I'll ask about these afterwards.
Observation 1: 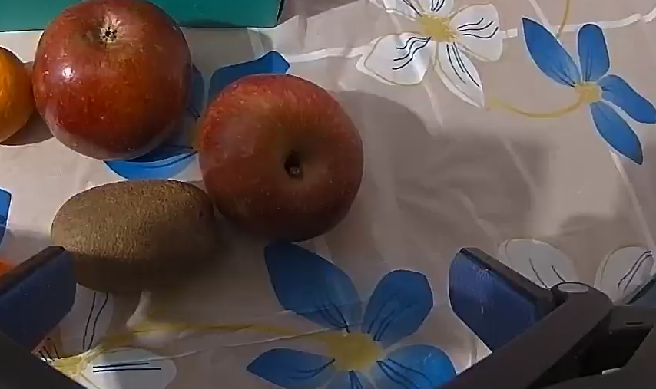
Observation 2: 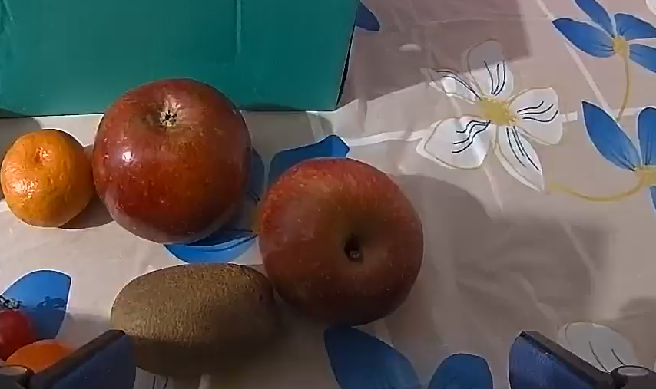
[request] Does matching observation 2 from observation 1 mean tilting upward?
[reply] yes
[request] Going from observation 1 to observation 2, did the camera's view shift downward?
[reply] no
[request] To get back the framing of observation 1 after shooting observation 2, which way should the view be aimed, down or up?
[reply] down
